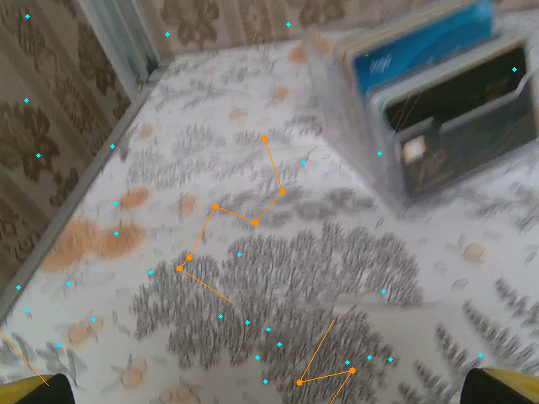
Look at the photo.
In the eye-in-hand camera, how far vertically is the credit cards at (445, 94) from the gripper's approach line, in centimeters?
Moving 5.1 cm up aligns it.
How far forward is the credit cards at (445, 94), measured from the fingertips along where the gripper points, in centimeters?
14.7 cm along the approach axis.
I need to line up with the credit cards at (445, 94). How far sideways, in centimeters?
That's 9.3 cm right.
